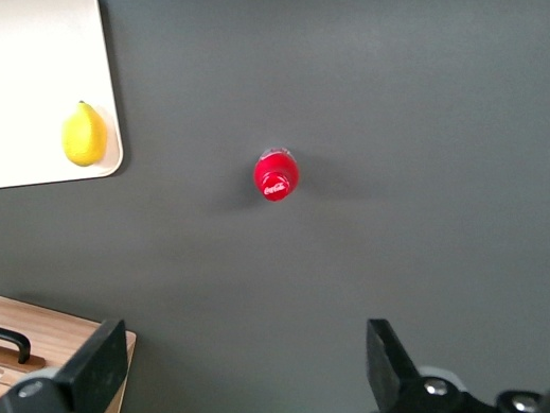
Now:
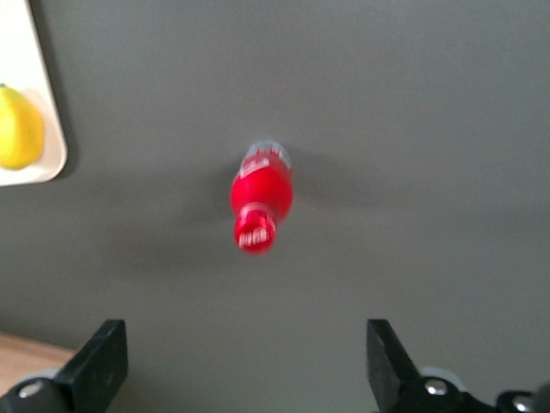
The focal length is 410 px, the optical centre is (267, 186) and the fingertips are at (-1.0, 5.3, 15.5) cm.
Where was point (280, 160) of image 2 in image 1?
[288, 157]
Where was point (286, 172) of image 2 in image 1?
[293, 164]
